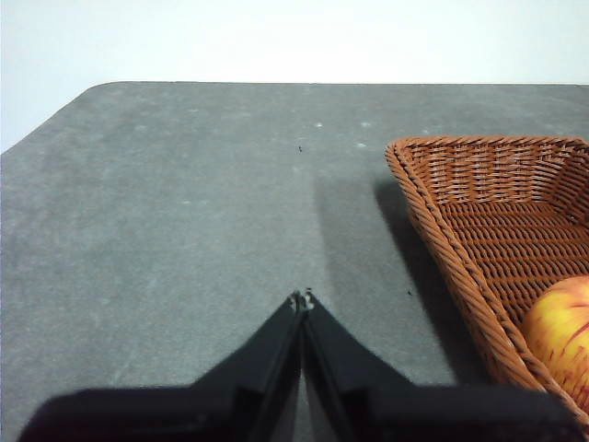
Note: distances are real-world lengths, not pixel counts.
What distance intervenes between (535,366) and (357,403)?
0.14 meters

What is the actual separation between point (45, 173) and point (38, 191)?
0.128 feet

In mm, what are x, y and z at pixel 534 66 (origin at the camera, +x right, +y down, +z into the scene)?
(407, -271, 735)

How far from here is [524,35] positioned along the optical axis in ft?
2.31

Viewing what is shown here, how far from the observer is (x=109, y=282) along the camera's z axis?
30.3cm

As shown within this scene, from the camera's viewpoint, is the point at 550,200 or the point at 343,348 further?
the point at 550,200

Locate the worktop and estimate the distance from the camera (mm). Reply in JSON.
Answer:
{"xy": [184, 212], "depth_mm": 381}

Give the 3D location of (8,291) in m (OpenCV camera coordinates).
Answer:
(-0.205, 0.049, 0.293)

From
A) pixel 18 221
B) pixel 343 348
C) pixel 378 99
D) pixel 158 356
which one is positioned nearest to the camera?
pixel 343 348

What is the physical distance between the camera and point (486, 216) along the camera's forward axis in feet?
1.21

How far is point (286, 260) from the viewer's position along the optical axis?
0.33m

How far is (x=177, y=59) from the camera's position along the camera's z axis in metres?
0.69

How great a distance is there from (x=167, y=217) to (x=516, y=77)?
0.67 m

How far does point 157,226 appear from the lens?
0.36m

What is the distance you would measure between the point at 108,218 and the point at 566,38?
77.3 cm

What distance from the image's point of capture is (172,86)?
69.8 centimetres

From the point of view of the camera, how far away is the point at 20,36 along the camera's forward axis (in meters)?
0.66

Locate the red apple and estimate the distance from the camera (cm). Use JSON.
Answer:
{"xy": [563, 333], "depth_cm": 18.6}

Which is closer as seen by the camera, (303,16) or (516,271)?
(516,271)
